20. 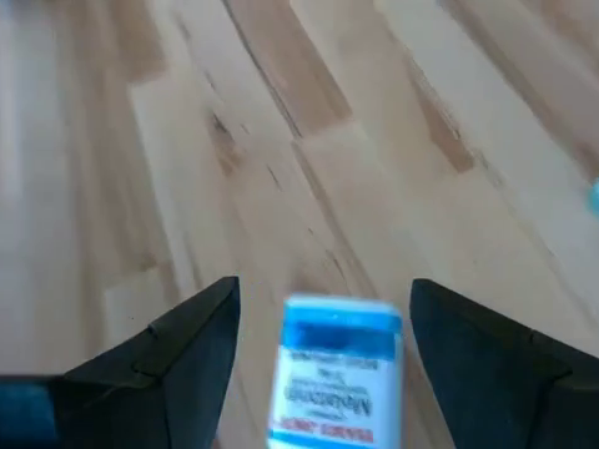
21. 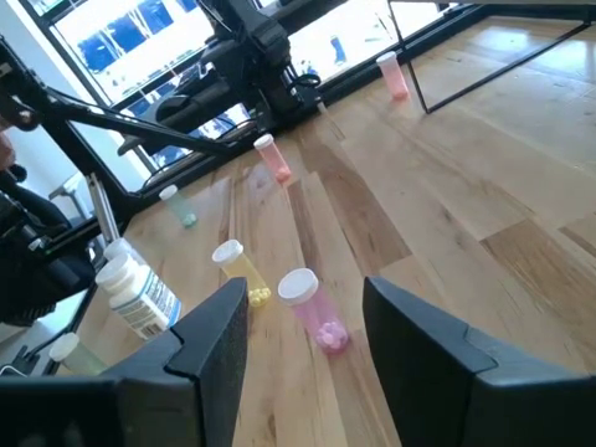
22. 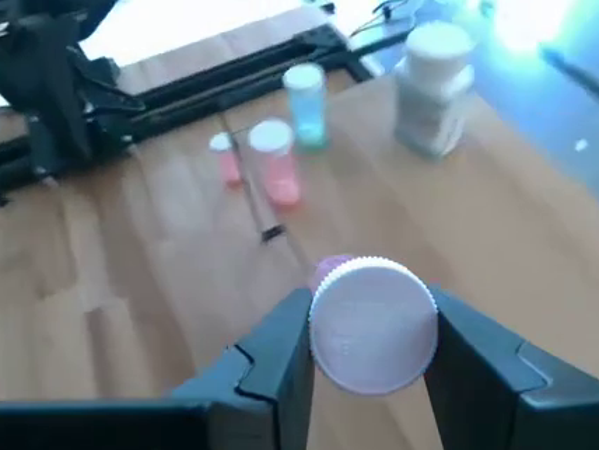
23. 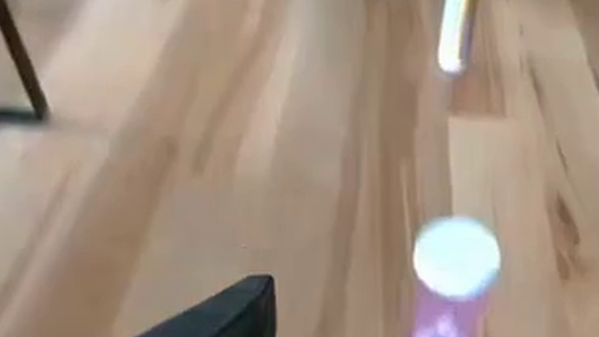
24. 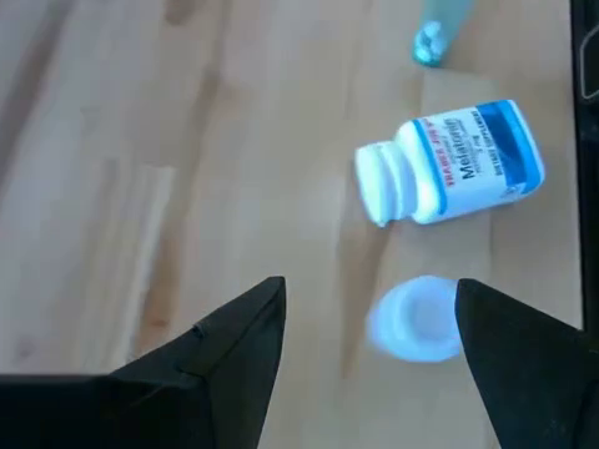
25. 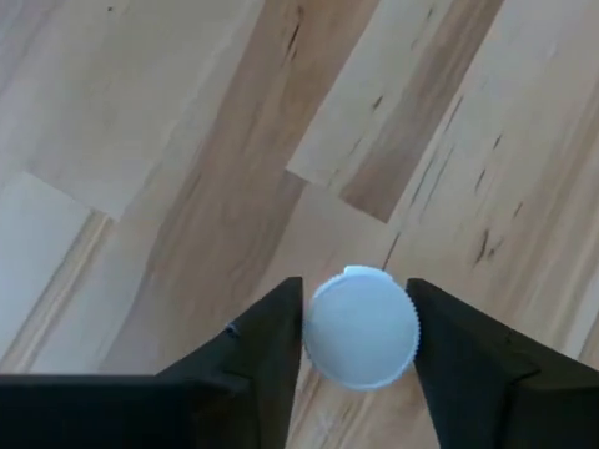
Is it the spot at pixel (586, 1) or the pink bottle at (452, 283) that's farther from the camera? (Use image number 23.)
the spot at pixel (586, 1)
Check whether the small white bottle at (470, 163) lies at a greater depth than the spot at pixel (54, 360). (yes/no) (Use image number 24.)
no
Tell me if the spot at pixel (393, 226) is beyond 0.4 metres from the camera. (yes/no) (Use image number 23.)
no
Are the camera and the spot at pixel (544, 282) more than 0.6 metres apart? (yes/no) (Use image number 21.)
no
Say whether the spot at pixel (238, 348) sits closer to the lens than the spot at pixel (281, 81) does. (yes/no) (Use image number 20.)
yes
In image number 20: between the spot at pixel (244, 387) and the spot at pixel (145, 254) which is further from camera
the spot at pixel (145, 254)
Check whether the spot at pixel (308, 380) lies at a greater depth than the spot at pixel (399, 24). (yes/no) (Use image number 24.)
no
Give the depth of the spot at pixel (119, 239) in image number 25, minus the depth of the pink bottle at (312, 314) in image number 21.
-0.105 metres
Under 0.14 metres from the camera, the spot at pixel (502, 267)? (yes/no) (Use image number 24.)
no
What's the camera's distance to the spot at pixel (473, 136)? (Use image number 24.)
0.186 metres
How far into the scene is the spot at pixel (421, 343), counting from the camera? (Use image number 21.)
0.075 metres
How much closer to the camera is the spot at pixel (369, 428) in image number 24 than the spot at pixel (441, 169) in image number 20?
0.031 metres
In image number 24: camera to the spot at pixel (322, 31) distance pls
0.253 metres
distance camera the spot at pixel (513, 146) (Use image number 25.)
0.155 metres
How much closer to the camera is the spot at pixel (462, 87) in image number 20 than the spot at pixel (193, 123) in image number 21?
0.783 metres
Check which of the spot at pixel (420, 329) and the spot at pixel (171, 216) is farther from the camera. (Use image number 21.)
the spot at pixel (171, 216)
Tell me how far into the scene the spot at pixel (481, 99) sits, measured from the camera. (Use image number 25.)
0.157 metres
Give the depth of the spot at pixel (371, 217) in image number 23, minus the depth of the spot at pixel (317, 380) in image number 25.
0.136 metres
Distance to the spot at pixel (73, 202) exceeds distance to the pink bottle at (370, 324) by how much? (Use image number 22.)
0.474 metres
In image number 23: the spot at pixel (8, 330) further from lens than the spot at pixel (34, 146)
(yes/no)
no
